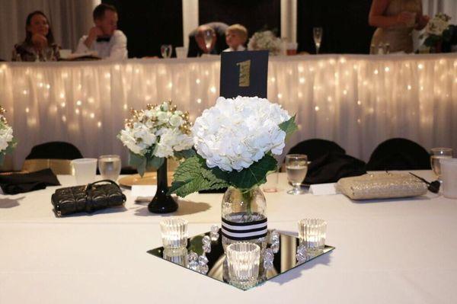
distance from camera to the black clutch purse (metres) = 2.10
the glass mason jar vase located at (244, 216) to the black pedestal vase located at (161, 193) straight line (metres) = 0.45
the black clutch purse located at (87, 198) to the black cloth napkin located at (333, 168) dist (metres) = 0.81
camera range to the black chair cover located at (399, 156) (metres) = 3.27
